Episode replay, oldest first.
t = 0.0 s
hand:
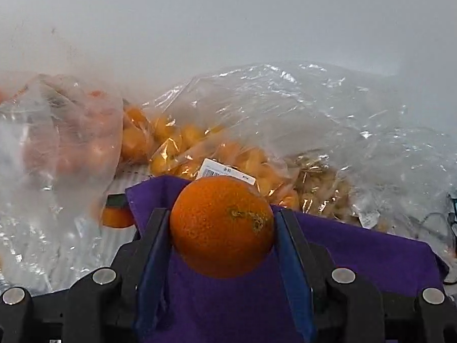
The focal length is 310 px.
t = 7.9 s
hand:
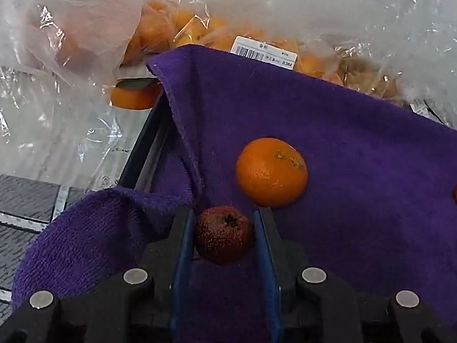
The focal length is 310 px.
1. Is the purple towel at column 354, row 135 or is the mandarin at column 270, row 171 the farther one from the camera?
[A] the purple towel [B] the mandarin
A
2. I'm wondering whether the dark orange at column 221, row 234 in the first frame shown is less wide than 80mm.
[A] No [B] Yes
B
